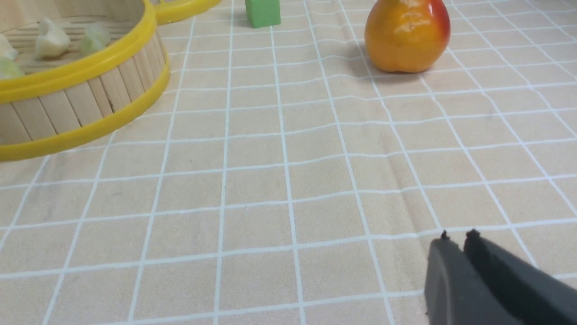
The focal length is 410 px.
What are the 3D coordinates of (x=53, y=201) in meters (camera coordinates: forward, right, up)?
(0.296, -0.176, -0.023)

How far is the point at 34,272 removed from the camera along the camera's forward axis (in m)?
0.25

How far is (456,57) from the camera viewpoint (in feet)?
1.40

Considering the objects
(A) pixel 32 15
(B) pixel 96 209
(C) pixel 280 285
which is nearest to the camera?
(C) pixel 280 285

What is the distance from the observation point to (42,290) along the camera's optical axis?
0.804 ft

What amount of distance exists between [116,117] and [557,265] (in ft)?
1.13

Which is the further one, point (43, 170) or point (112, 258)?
point (43, 170)

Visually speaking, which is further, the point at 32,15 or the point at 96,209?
the point at 32,15

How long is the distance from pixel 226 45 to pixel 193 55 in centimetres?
4.0

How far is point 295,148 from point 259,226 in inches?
3.22

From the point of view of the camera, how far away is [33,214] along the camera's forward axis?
0.29 metres

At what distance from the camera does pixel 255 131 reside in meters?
0.35

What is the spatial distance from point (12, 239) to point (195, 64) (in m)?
0.24

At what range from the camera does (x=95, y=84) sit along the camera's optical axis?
327 millimetres

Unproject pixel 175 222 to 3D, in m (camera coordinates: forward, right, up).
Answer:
(0.280, -0.083, -0.036)

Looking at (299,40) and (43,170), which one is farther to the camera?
(299,40)

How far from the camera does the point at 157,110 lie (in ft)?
1.23

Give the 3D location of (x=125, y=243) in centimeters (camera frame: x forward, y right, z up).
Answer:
(26.8, -11.2, -4.8)

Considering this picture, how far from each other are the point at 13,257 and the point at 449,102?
1.165 ft

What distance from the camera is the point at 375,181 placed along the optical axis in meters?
0.30

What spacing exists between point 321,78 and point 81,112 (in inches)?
8.48

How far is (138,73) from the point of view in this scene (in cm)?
35.7

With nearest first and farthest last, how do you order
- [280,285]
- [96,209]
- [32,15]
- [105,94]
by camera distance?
[280,285], [96,209], [105,94], [32,15]
